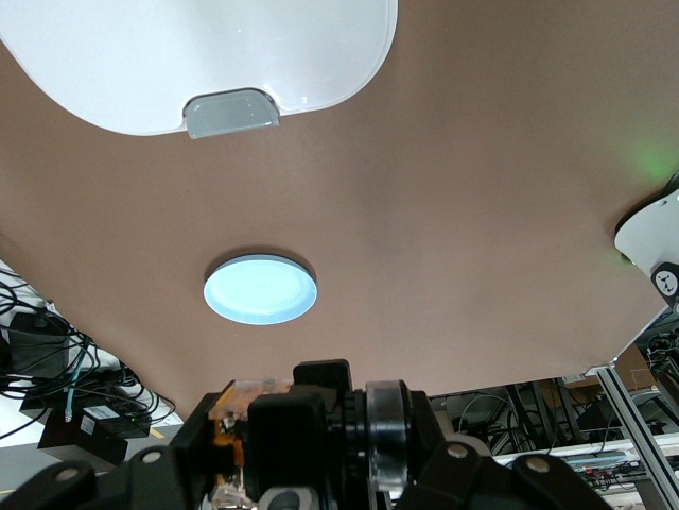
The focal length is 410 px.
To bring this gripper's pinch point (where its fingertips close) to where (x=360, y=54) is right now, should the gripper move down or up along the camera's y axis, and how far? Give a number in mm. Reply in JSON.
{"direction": "up", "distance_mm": 192}

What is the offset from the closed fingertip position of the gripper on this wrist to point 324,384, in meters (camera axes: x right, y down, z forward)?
(0.002, 0.006, 0.047)

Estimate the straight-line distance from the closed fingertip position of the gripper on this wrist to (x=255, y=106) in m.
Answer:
0.209

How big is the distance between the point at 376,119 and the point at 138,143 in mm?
276

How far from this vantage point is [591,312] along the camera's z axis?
35.66 inches

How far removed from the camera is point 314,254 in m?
0.652

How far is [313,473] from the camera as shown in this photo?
0.399 ft

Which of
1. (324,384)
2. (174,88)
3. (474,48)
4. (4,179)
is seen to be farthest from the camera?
(4,179)

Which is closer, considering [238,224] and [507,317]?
[238,224]

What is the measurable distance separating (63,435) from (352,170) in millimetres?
881

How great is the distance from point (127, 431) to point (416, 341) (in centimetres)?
78.7

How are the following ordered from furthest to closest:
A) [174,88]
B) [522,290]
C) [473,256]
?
[522,290] > [473,256] > [174,88]

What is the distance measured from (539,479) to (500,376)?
114.8 cm

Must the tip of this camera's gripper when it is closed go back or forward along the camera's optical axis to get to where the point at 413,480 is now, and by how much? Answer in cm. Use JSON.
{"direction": "back", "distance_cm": 4.1}

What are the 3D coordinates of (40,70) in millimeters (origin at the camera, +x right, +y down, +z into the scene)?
(-187, -116, 253)

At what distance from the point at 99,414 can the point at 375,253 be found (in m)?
0.791

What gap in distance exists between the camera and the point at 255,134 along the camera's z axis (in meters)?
0.476

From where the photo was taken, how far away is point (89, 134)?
0.454m

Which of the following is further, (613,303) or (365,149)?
(613,303)

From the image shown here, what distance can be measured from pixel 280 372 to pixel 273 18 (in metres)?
0.839

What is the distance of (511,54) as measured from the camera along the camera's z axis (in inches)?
17.13

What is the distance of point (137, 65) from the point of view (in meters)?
0.257

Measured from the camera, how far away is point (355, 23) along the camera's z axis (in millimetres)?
252

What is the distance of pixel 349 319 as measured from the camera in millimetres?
815

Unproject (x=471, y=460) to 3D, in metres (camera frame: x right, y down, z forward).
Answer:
(0.034, 0.053, 0.106)

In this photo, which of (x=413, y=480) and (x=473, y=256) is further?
(x=473, y=256)

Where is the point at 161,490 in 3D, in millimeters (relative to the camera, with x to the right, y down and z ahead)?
(-40, 52, 91)
